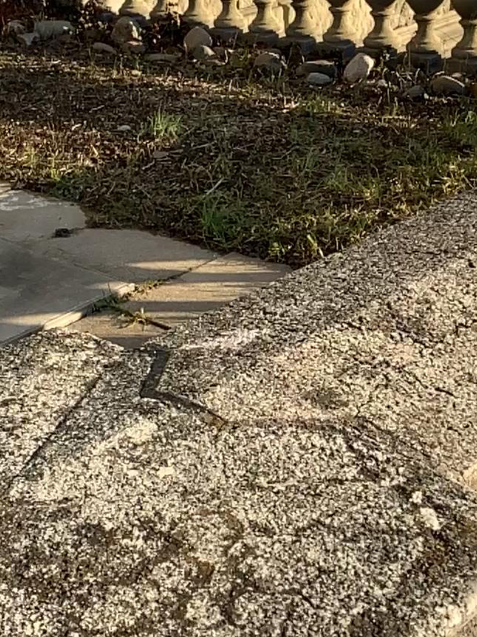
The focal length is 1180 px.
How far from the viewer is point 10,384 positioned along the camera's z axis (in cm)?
96

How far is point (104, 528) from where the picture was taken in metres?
0.76

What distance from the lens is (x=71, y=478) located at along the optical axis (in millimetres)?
816

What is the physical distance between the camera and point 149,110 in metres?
4.73

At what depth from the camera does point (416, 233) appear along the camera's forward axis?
3.90 feet

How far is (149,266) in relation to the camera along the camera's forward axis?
3.16 m

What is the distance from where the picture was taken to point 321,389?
0.93m

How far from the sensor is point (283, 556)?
737 millimetres

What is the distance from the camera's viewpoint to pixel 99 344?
3.28 feet
